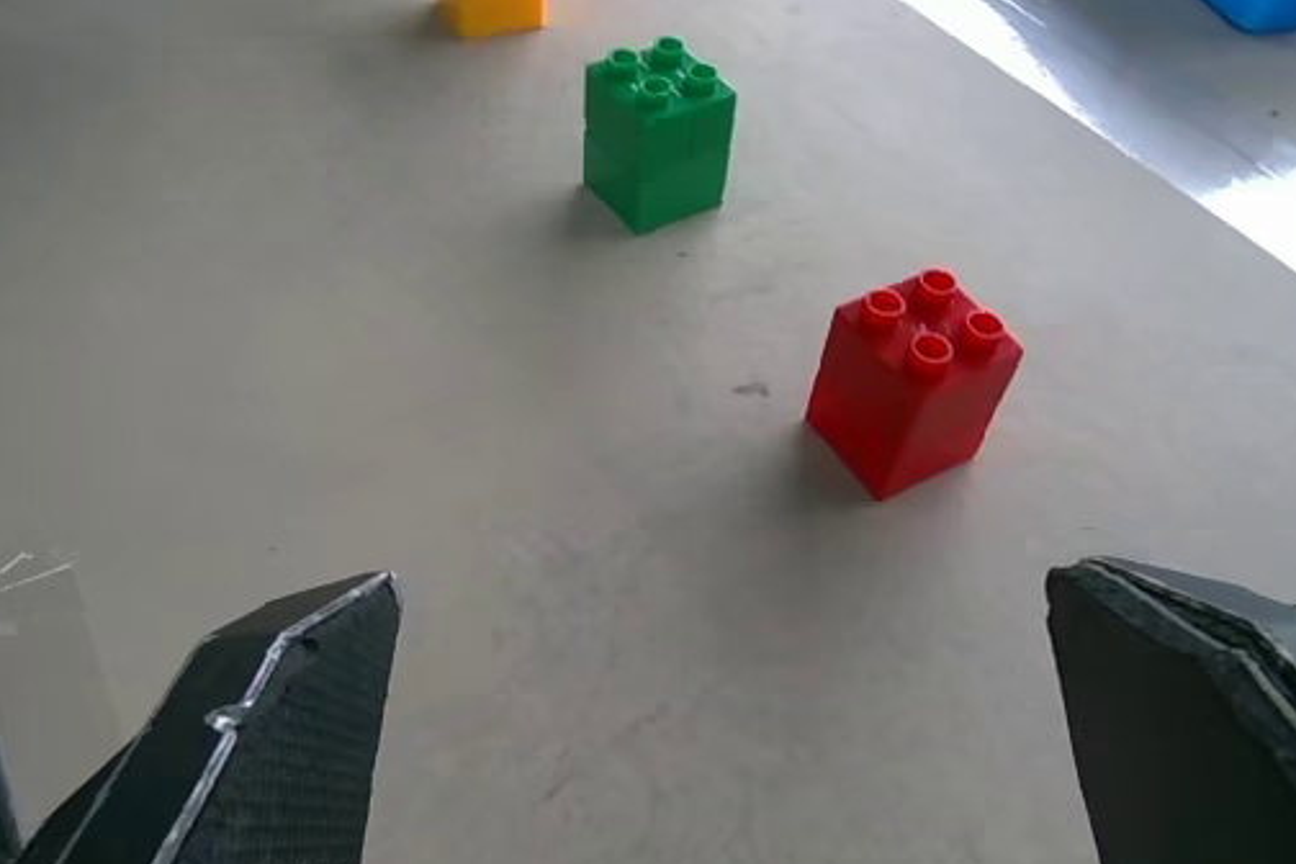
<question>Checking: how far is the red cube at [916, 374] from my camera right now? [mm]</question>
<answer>It's 208mm away.</answer>
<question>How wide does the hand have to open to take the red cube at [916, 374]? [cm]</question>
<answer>About 4.5cm across.</answer>
